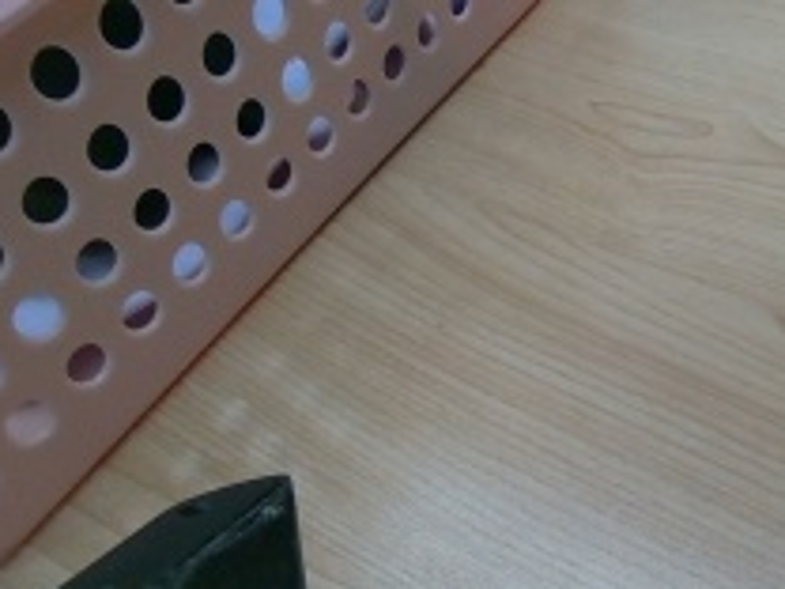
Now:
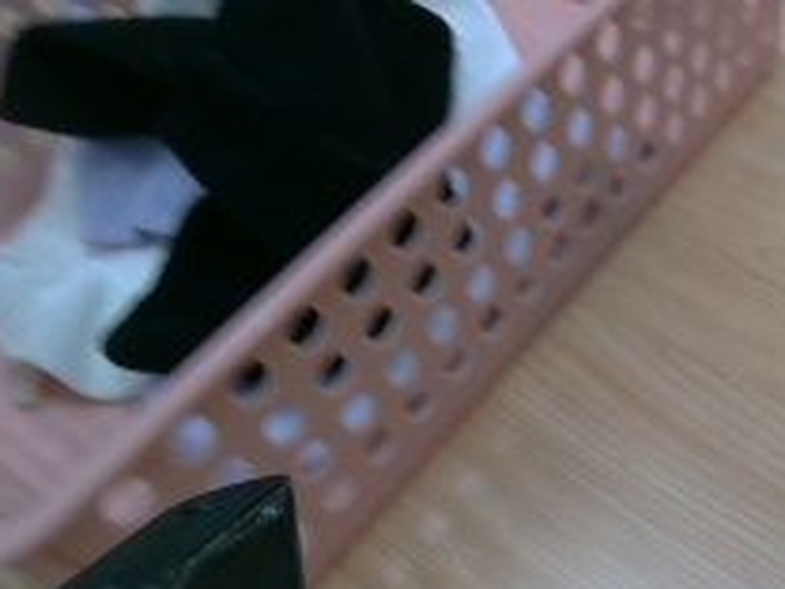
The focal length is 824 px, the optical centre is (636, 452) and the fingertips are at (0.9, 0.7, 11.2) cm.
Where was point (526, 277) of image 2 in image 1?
[328, 149]
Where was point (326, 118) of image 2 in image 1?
out of view
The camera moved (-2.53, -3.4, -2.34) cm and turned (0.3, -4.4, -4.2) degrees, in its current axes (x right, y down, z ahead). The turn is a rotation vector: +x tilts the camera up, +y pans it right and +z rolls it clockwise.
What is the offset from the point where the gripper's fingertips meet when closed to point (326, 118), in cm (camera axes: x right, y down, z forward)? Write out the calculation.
In image 1: out of view, so can't triangulate
Depth by eye ≈ 22.9 cm
Right of the camera = (x − centre x) × depth / focal length = (326 − 636) × 22.9 / 824 = -8.6 cm
Down from the camera = (y − centre y) × depth / focal length = (118 − 452) × 22.9 / 824 = -9.3 cm
From the fingertips = (right, down, depth) − fingertips = (-8.6, -9.3, 22.9) − (0.9, 0.7, 11.2) = (-9.5, -10.0, 11.7) cm
Would closing now pinch that exact spot? no
